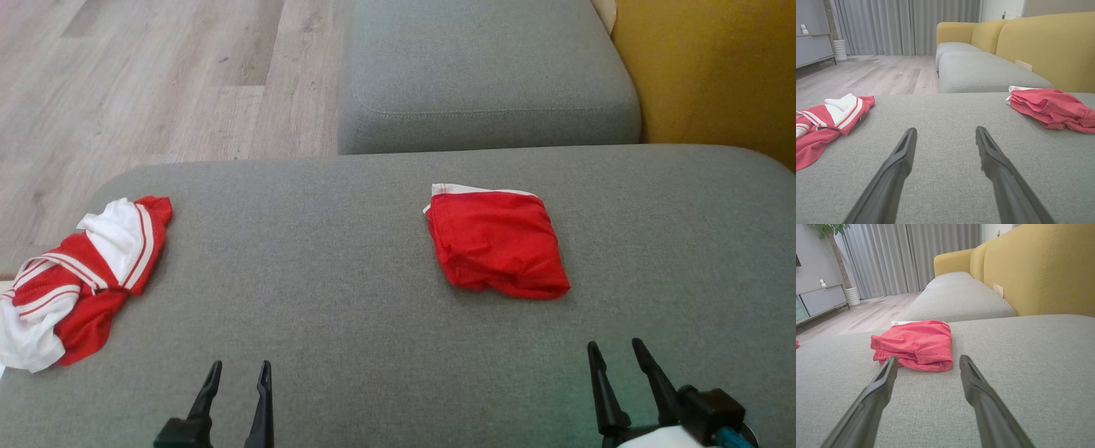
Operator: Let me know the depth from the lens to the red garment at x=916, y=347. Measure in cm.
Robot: 26.5 cm
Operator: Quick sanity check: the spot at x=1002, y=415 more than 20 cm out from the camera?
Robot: No
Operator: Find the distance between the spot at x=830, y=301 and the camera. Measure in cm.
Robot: 244.6 cm
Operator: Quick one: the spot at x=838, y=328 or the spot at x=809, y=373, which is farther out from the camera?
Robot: The spot at x=838, y=328
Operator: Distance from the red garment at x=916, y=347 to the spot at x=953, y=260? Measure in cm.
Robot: 282.1 cm
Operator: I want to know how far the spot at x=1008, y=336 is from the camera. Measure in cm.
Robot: 35.4 cm
